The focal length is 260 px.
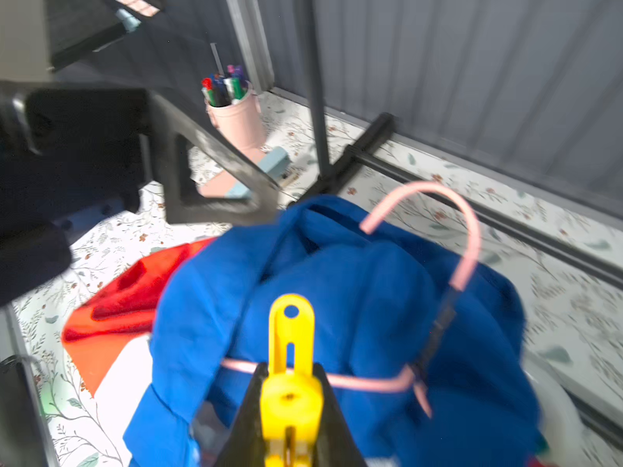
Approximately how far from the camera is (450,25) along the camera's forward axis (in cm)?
39.1

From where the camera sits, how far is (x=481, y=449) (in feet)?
0.421

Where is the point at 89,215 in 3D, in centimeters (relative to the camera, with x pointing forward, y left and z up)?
(11.8, 10.7, 0.8)

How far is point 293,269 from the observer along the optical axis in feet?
0.581

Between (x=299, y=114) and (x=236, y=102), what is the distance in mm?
184

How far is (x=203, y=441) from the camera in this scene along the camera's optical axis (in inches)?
5.28

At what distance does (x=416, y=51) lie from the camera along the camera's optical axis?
1.456 ft

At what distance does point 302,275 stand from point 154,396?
10.9 cm

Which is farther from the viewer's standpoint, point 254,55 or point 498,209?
point 254,55

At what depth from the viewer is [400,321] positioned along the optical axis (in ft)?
0.529

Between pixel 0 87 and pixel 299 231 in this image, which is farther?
pixel 299 231

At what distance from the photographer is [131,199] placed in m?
0.139

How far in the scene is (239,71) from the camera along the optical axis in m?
0.488

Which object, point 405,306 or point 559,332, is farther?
point 559,332

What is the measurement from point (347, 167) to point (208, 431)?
420 mm

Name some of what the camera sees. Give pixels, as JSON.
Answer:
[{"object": "pink wire hanger", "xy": [470, 243]}, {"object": "yellow clothespin", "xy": [290, 343]}]

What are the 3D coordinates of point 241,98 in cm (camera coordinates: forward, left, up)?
(49.2, 13.7, 24.3)

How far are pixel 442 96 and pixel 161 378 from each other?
53.6 cm
